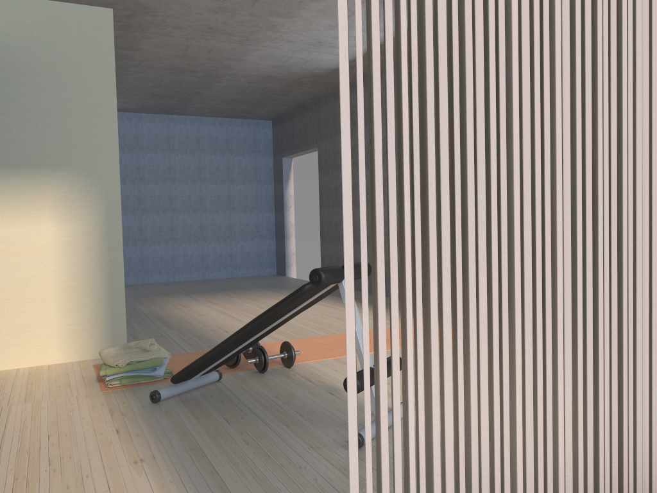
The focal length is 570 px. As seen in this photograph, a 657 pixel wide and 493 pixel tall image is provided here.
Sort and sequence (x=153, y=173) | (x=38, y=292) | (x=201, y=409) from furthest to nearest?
(x=153, y=173) → (x=38, y=292) → (x=201, y=409)

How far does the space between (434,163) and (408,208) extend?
102 millimetres

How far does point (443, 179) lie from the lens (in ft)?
3.51

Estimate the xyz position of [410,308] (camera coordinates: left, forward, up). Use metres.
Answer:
(-0.15, 1.04, -0.11)

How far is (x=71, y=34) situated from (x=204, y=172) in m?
5.74

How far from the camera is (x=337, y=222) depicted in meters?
8.08

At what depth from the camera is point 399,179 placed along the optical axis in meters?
1.08

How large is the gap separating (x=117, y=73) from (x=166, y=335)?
140 inches

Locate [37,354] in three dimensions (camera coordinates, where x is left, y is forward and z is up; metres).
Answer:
(2.02, 3.94, -0.74)

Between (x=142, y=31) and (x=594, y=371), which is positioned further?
(x=142, y=31)

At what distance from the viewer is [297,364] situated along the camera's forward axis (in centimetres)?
380

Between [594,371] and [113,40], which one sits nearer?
[594,371]

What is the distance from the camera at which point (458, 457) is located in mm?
1117

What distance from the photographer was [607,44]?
1250mm

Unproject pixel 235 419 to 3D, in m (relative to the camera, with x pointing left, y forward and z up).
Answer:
(0.45, 2.77, -0.84)

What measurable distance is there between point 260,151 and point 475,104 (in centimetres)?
925

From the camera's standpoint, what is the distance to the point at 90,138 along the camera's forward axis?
4.05m

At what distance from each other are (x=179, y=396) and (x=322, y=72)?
4874 millimetres

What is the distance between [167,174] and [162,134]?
65cm

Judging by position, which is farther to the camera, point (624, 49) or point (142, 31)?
point (142, 31)

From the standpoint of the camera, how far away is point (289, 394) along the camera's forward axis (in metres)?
3.14

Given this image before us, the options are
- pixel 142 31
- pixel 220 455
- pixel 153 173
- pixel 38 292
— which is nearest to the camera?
pixel 220 455

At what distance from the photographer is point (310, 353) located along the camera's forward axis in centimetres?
410
